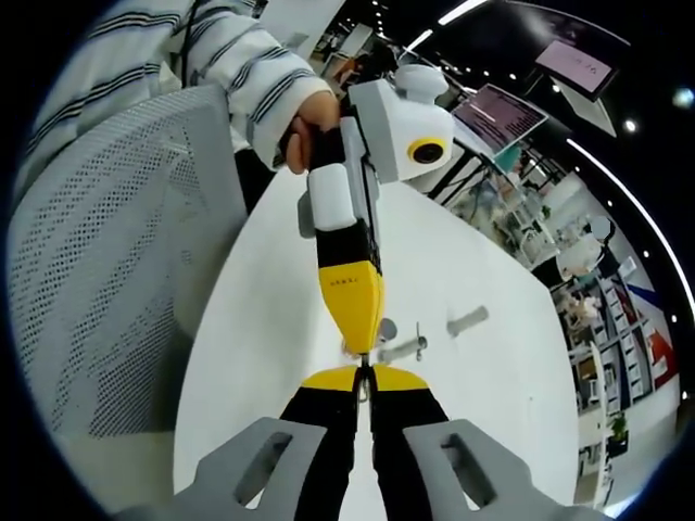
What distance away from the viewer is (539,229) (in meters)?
2.639

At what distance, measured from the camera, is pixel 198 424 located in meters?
0.115

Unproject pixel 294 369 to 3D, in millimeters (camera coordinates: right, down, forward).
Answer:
(-57, 94, 187)

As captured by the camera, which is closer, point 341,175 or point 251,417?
point 341,175

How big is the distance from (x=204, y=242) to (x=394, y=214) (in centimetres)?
32.1

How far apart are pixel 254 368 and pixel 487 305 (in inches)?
16.93

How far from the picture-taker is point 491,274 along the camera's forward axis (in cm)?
50.7

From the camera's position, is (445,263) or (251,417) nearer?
(251,417)

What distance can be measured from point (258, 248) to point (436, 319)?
25.5 cm

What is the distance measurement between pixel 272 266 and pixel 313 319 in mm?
72

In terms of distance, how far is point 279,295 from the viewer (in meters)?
0.221

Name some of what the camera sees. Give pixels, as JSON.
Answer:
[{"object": "mesh chair", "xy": [108, 270]}, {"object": "small cotter pin", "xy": [365, 356]}]

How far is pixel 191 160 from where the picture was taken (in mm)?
148

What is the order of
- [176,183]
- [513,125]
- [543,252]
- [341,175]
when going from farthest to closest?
[543,252] → [513,125] → [176,183] → [341,175]

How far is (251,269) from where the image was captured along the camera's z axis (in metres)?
0.220

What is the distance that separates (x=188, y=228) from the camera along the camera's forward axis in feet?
0.562

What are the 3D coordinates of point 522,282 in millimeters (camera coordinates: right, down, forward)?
(555, 59, 631)

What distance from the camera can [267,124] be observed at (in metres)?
0.145
